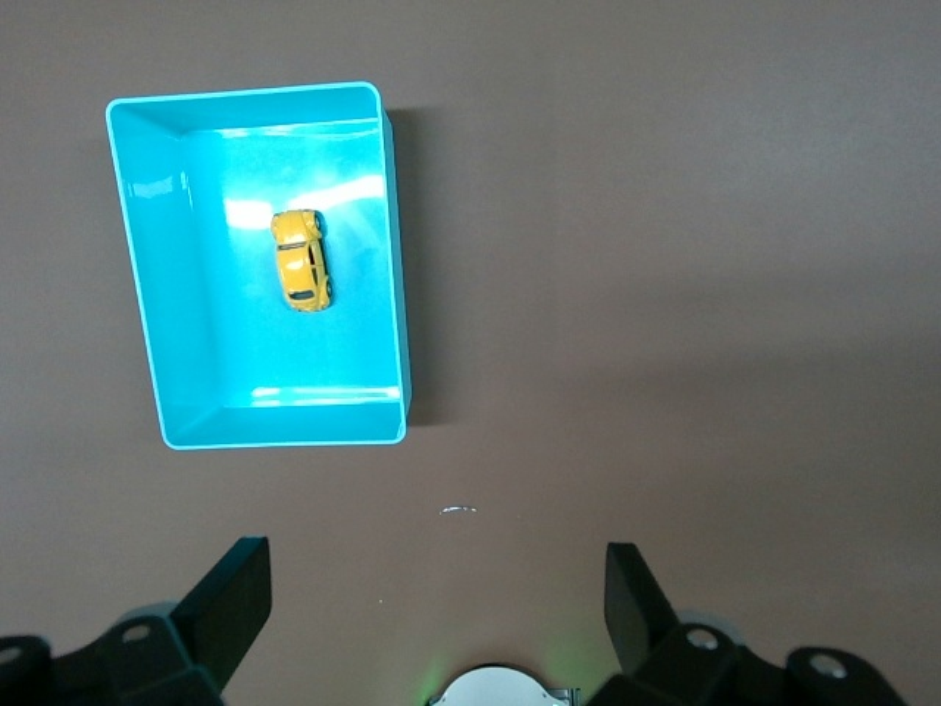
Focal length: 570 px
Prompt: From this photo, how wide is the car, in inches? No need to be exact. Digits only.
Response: 2

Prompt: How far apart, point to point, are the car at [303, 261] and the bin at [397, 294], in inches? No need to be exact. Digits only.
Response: 4

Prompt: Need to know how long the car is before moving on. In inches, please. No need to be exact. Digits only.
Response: 4

